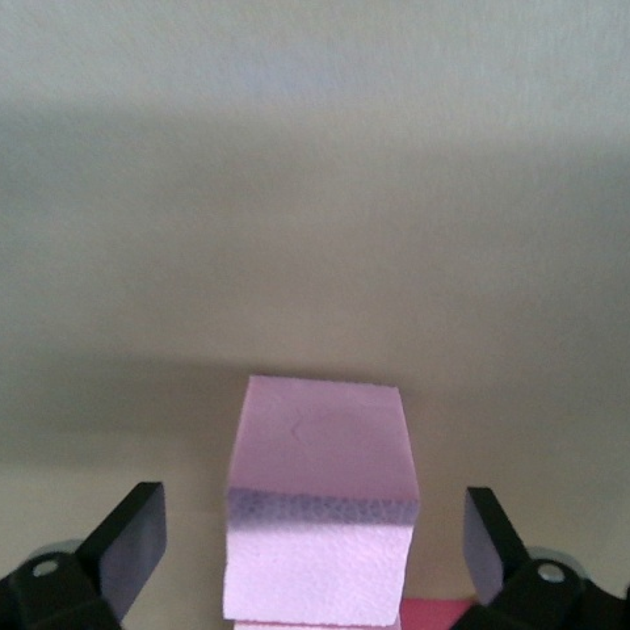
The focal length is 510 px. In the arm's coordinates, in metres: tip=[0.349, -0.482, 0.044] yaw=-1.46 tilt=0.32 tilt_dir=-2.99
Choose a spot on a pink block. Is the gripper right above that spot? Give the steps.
Pink block: pixel (319, 448)
Spot straight below the gripper: (316, 512)
Gap right in the image ≈ 0.002 m
Gap up in the image ≈ 0.016 m
Image right, in the arm's axes = (cos(yaw), sin(yaw)) = (cos(-1.46), sin(-1.46)) = (0.111, -0.994)
Image up, in the arm's axes = (-sin(yaw), cos(yaw)) = (0.994, 0.111)
Move = gap right * image right + gap up * image up = 0.002 * (0.111, -0.994) + 0.016 * (0.994, 0.111) = (0.016, 0.000) m
New position = tip + move = (0.349, -0.482) + (0.016, 0.000) = (0.365, -0.482) m
Distance to move = sqrt(0.016^2 + 0.000^2) = 0.016 m
Lined up (within 0.02 m)? 0.016 < 0.02, so yes
